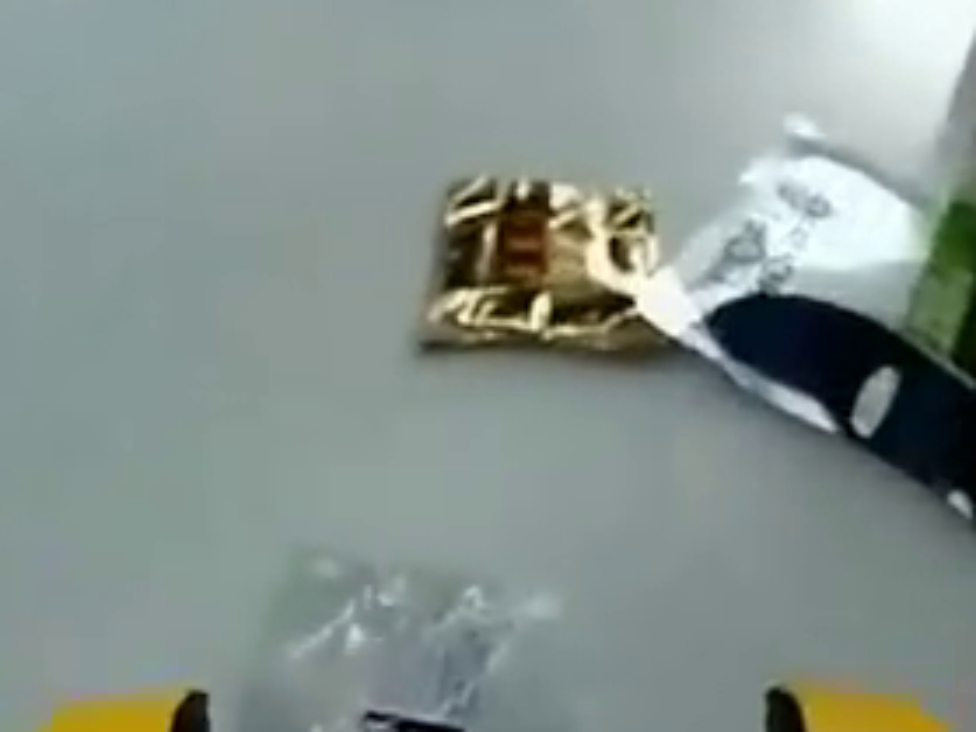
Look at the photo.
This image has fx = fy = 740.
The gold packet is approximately 5.9 centimeters in width.
